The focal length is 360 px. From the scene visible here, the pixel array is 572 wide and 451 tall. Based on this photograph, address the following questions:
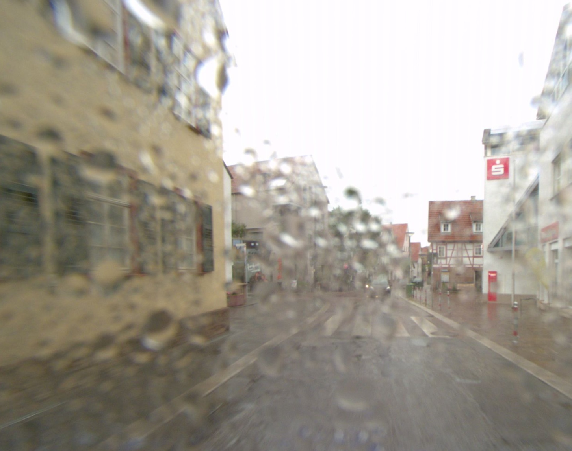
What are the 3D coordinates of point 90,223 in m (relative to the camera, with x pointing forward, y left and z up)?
(5.77, 2.68, -0.03)

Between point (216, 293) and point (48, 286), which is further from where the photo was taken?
point (216, 293)

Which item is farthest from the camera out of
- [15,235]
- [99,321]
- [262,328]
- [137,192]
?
[262,328]

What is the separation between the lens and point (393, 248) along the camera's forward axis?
7663cm

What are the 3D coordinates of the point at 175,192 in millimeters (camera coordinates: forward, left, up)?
(7758, 2046, 572)

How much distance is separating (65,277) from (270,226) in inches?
1451

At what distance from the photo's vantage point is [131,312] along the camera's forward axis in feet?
20.1

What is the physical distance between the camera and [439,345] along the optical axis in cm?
720

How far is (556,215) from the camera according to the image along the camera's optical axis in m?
13.0

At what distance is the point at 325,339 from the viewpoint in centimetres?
899

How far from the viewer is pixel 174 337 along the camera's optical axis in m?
6.99

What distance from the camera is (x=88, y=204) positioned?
5.76 meters

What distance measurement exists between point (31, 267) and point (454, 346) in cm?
727

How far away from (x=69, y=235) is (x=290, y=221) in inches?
1416

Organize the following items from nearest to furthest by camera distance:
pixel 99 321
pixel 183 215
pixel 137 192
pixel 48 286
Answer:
pixel 48 286
pixel 99 321
pixel 137 192
pixel 183 215

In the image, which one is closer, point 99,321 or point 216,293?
point 99,321

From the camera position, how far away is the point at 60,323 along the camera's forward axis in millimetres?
4911

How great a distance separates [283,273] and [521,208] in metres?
27.0

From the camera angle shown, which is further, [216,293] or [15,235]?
[216,293]

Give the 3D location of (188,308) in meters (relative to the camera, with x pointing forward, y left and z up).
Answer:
(7.69, 1.94, -1.75)

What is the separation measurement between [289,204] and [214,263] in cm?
3188

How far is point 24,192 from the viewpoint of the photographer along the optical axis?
15.4 ft

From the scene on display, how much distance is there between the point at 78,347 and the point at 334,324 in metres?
8.26
